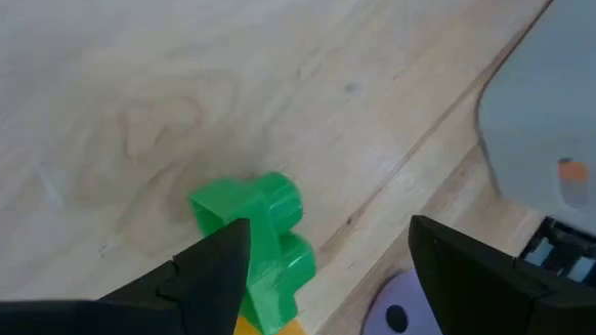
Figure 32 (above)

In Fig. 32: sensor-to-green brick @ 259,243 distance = 0.122 metres
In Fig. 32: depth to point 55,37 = 0.100 metres
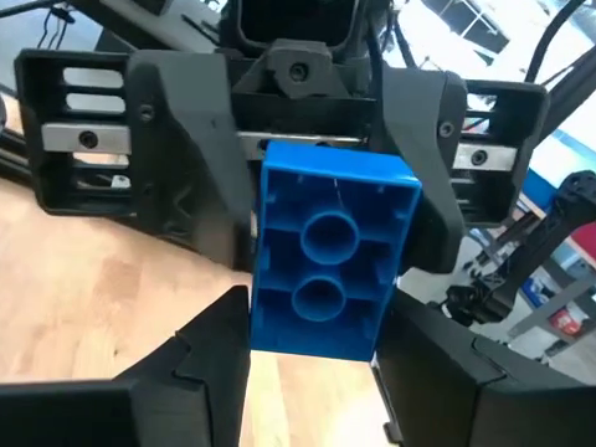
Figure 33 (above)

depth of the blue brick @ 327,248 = 0.089 metres
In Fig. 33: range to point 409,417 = 0.084 metres
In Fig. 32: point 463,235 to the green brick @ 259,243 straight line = 0.068 metres
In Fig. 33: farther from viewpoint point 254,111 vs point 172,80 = Point 254,111
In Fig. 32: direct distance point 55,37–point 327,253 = 0.155 metres
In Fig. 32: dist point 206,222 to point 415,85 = 0.143 metres
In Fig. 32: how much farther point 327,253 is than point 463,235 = 0.102 metres
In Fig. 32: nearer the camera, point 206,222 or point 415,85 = Point 206,222
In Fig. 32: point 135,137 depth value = 0.119 metres
